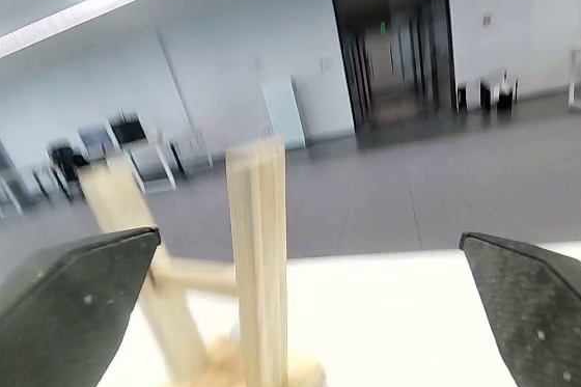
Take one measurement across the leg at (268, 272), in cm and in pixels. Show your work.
Real size ≈ 3.8 cm
Endpoints: (236, 274), (287, 272)
Apparent size = √((287 − 236)² + (274 − 272)²) = 51 px
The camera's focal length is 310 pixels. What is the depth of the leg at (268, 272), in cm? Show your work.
Distance from the camera = focal length × real size ÷ apparent size = 310 × 3.8 ÷ 51 = 23.1 cm
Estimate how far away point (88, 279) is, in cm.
7.4
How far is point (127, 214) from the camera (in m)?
0.259
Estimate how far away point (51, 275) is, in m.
0.066
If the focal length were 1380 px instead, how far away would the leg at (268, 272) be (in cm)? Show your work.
Distance from the camera = focal length × real size ÷ apparent size = 1380 × 3.8 ÷ 51 = 102.8 cm
